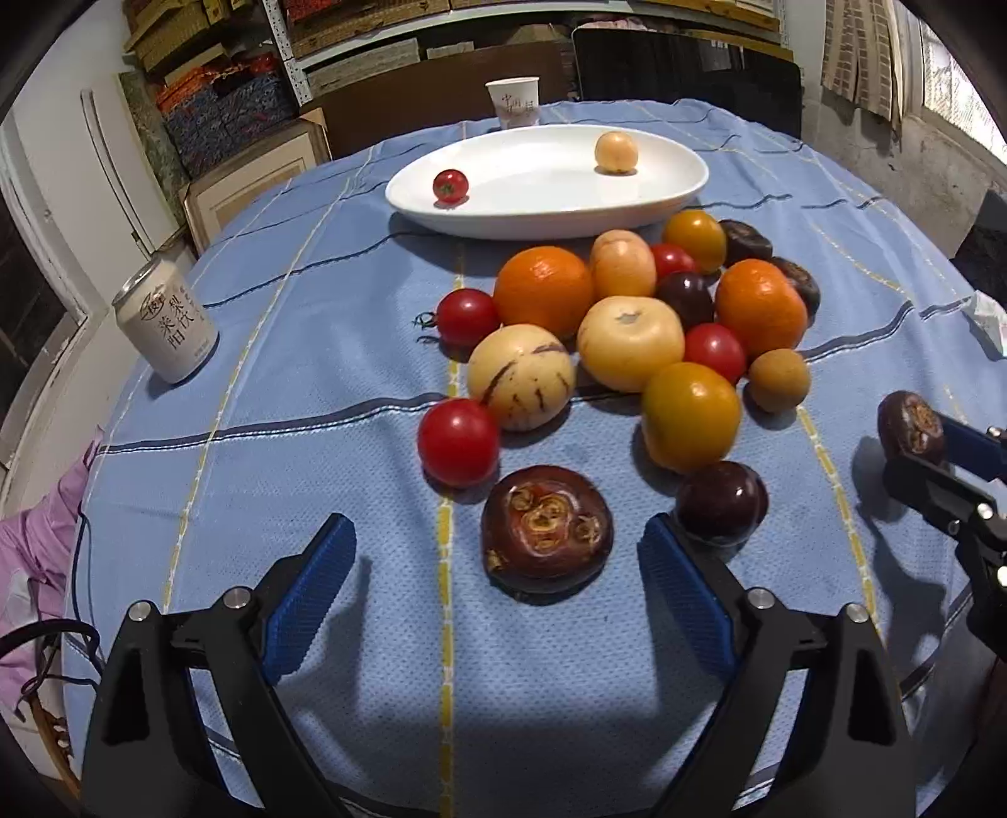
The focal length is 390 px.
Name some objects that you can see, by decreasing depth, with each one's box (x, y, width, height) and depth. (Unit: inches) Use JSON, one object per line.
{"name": "white paper cup", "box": [485, 76, 54, 54], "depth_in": 15.2}
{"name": "white oval plate", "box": [385, 124, 324, 117], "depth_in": 11.3}
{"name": "red cherry tomato", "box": [433, 169, 36, 35], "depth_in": 10.2}
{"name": "red cherry tomato", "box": [435, 288, 65, 59], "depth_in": 6.7}
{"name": "red cherry tomato", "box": [651, 244, 48, 37], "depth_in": 6.6}
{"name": "pale yellow apple", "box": [577, 296, 107, 97], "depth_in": 5.3}
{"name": "red cherry tomato", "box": [684, 323, 63, 61], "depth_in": 5.3}
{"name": "red cherry tomato", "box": [417, 398, 83, 90], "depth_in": 4.9}

